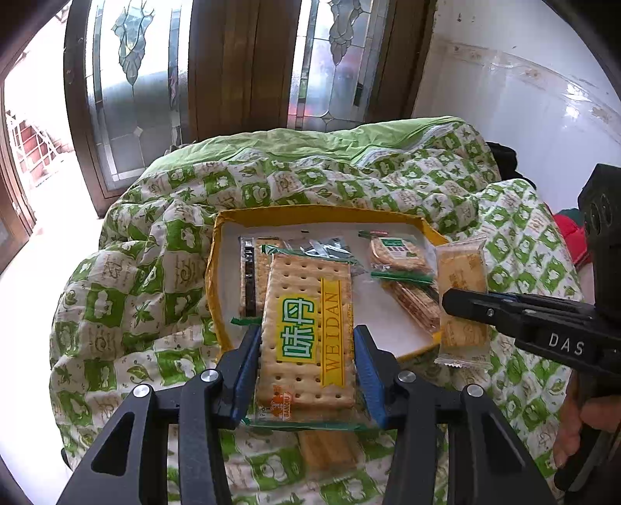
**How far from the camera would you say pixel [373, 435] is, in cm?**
It's 16.1 cm away.

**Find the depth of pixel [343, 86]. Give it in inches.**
Pixel [343, 86] sits about 31.2 in away.

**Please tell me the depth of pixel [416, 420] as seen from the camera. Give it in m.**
The camera is 0.055 m from pixel [416, 420].

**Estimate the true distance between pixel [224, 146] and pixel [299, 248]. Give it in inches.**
Estimated: 12.7 in.

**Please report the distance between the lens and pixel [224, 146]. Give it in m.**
It's 0.428 m away.

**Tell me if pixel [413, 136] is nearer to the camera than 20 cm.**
No

